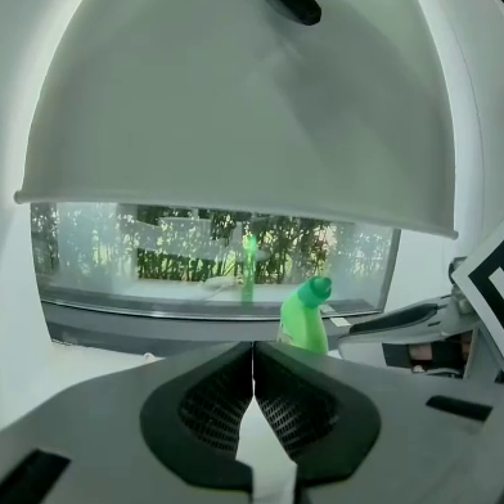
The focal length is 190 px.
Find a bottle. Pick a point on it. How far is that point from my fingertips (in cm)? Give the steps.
Where the fingertips would meet: pixel (265, 337), depth ~ 11.0 cm
Bottle: pixel (306, 319), depth ~ 21.7 cm
Forward = object depth - fingertip depth = 21.7 - 11.0 = 10.7 cm
Right of the fingertips ~ 5.6 cm
Down from the fingertips ~ 3.1 cm
Total distance = sqrt(forward**2 + right**2 + down**2) = sqrt(10.7**2 + 5.6**2 + 3.1**2) = 12.5 cm
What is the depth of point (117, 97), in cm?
18.5
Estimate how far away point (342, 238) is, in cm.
55.2
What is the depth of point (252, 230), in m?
0.517
